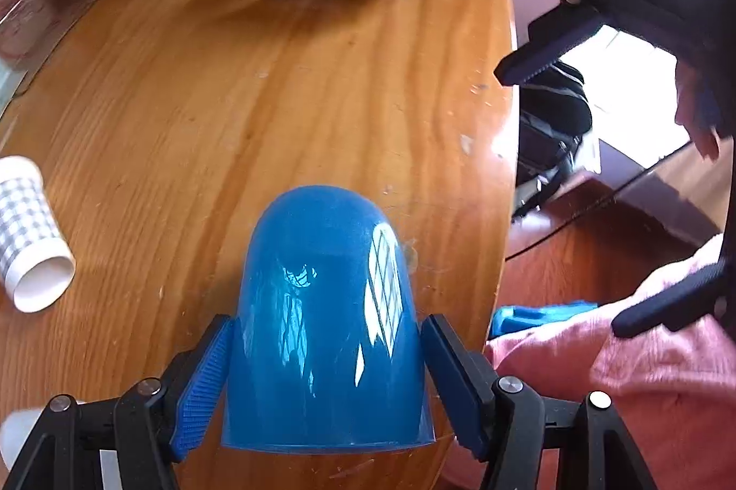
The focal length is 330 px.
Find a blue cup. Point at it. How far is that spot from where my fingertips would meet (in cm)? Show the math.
Where the fingertips would meet: at (325, 320), depth ≈ 13.1 cm
Blue cup: at (326, 363), depth ≈ 8.4 cm
Forward = object depth - fingertip depth = 8.4 - 13.1 = -4.7 cm
Right of the fingertips ≈ 0.0 cm
Down from the fingertips ≈ 0.0 cm
Distance = sqrt(forward^2 + right^2 + down^2) = sqrt((-4.7)^2 + 0.0^2 + 0.0^2) = 4.7 cm
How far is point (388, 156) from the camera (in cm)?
18.4
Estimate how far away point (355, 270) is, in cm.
10.2
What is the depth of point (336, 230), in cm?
10.9
